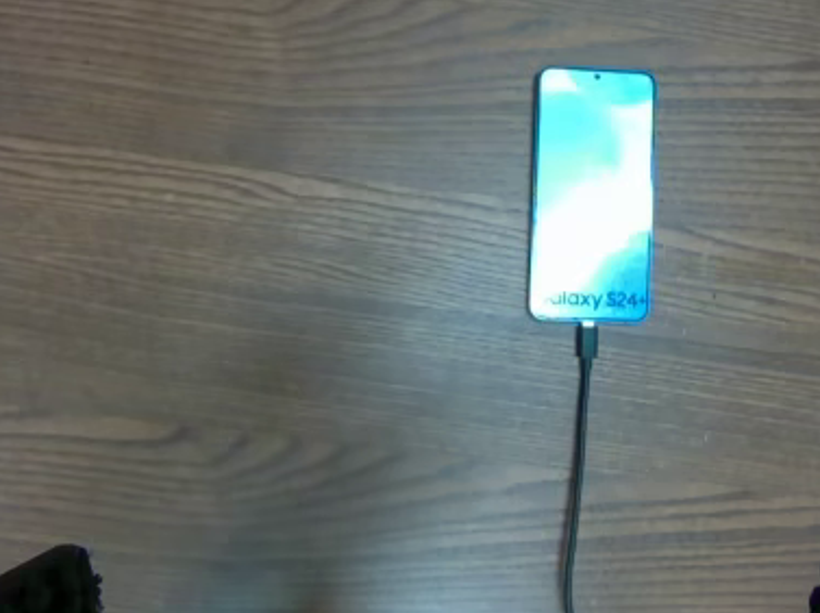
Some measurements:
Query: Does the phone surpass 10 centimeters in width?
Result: No.
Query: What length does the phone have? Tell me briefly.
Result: 15.6 centimeters, roughly.
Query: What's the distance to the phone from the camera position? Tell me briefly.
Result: 44.0 centimeters, roughly.
